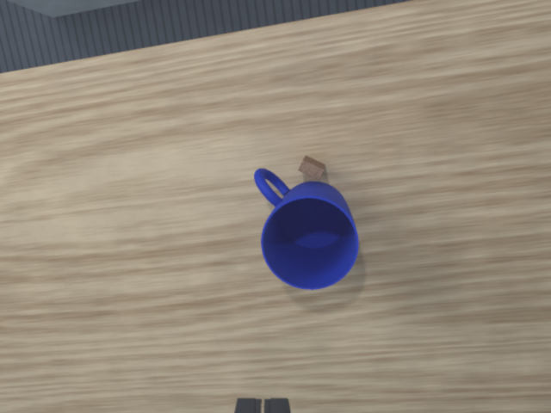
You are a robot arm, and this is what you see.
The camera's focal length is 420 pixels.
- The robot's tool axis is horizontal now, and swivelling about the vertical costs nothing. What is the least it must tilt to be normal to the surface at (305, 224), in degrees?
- 90°
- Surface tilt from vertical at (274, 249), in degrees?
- 1°
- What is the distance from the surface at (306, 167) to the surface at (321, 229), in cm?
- 9.3cm
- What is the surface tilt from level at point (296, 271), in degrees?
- 89°
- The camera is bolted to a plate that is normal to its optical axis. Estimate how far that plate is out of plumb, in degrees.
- 76°
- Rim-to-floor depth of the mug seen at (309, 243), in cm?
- 10.9cm
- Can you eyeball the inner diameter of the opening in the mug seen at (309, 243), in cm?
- 8.1cm
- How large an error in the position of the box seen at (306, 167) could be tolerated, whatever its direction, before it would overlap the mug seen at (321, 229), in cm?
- 0.6cm
